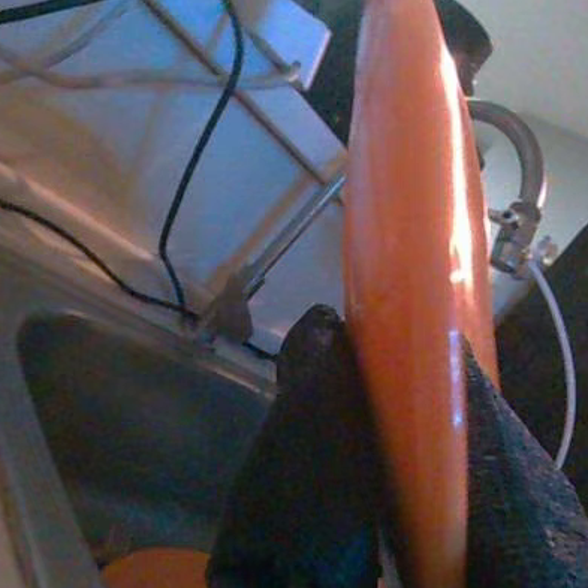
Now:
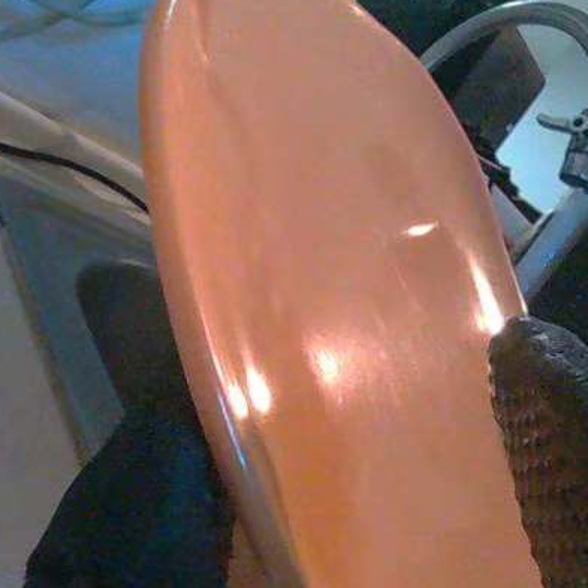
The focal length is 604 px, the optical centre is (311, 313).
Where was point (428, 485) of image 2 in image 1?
hidden
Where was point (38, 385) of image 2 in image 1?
out of view
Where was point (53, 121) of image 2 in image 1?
[7, 168]
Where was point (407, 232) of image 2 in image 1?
hidden
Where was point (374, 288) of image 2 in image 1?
hidden
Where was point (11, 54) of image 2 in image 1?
out of view
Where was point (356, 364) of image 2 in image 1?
hidden
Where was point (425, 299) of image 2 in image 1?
hidden
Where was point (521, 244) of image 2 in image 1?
hidden
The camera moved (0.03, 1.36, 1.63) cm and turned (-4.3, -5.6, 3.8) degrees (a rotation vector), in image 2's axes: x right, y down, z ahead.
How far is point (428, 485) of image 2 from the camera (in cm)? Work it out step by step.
Same point in image 1: hidden, so can't triangulate
Depth ≈ 14.4 cm
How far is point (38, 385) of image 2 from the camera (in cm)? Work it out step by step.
Same point in image 1: out of view, so can't triangulate
Depth ≈ 23.6 cm
